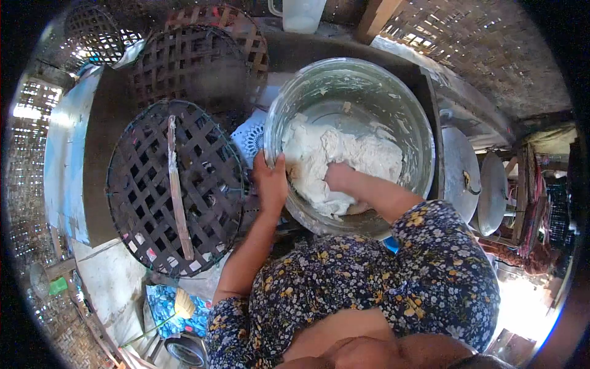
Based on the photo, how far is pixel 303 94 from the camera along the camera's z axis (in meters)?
0.429

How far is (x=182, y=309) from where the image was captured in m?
1.111

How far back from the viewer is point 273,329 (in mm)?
183

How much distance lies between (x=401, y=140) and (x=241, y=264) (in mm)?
520

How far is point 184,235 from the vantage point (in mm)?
294

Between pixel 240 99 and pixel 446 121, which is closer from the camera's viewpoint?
pixel 240 99

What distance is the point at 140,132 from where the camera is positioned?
0.943 ft

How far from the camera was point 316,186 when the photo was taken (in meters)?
0.440

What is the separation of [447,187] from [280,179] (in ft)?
1.786

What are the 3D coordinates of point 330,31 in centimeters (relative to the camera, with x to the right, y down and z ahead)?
(10.4, -45.3, 40.9)

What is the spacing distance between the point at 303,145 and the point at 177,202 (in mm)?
303

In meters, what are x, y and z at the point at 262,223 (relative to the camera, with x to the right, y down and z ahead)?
(-0.056, 0.066, 0.322)

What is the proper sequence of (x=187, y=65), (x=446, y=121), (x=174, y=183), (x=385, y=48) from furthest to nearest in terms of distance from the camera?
1. (x=446, y=121)
2. (x=385, y=48)
3. (x=187, y=65)
4. (x=174, y=183)

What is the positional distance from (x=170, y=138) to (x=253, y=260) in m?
0.271

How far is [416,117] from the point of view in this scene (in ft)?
1.284

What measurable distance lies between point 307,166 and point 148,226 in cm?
38.6

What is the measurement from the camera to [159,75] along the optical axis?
321 mm

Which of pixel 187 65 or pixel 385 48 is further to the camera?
pixel 385 48

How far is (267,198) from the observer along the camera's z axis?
12.78 inches

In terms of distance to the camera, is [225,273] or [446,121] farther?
[446,121]

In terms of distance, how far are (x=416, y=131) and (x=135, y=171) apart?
26.66 inches

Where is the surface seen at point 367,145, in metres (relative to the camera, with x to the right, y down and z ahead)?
(0.193, -0.107, 0.472)

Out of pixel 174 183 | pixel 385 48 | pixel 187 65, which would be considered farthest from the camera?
pixel 385 48
